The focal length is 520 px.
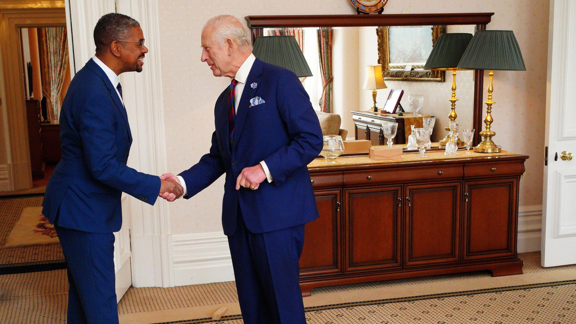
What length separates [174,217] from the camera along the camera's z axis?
398 cm

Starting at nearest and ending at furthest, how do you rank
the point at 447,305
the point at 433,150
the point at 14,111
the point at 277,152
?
the point at 277,152 < the point at 447,305 < the point at 433,150 < the point at 14,111

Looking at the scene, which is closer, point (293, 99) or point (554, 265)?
point (293, 99)

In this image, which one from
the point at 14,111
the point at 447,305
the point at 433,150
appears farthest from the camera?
the point at 14,111

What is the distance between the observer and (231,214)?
229 cm

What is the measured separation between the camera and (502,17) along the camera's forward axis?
13.7 ft

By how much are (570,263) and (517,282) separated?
0.63 meters

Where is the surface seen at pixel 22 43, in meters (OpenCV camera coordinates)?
(-4.72, -2.11, 9.29)

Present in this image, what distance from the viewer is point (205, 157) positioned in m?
2.65

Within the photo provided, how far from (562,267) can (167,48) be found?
3449 mm

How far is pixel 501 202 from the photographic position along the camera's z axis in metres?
3.87

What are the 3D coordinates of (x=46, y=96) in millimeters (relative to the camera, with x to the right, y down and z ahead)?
(-4684, -1276, 10164)

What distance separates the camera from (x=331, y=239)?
368 centimetres

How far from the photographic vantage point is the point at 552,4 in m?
3.82

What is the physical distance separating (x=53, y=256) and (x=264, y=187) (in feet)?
10.4

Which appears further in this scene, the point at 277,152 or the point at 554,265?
the point at 554,265

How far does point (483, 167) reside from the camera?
149 inches

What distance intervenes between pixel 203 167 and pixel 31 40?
9.06m

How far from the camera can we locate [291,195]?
2246 millimetres

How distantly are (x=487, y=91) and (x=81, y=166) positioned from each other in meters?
3.13

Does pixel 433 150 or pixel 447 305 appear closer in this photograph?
pixel 447 305

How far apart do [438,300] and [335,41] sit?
78.3 inches

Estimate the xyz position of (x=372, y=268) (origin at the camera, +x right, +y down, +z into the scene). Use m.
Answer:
(0.61, 0.76, 3.76)
